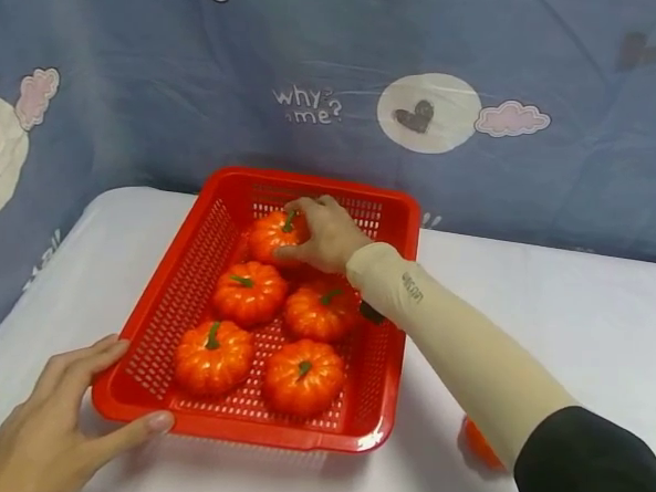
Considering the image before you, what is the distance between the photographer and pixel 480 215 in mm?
773

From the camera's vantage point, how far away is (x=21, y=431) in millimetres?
451

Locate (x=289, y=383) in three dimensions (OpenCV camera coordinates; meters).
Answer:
(-0.036, 0.151, 0.563)

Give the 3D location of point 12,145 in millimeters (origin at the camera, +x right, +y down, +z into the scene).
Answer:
(-325, -119, 601)

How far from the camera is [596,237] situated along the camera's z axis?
777 mm

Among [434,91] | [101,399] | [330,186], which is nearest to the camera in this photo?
[101,399]

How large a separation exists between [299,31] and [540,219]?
0.454 meters

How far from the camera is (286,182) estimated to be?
678mm

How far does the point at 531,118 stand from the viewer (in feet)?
2.021

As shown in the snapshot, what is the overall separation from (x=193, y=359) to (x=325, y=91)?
0.354 metres

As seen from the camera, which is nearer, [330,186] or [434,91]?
[434,91]

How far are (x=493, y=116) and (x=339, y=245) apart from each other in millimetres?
261

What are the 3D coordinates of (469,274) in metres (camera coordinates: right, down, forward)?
(0.213, 0.048, 0.796)

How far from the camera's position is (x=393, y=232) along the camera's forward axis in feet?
2.222

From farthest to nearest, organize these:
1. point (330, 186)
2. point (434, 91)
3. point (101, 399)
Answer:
1. point (330, 186)
2. point (434, 91)
3. point (101, 399)

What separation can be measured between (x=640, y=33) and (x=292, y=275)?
49.6 cm

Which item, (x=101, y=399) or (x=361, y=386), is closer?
(x=101, y=399)

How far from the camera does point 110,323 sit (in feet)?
2.236

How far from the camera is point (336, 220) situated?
0.592 metres

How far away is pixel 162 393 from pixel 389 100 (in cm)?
43.0

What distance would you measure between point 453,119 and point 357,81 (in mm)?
126

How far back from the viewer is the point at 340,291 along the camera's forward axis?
2.059 ft
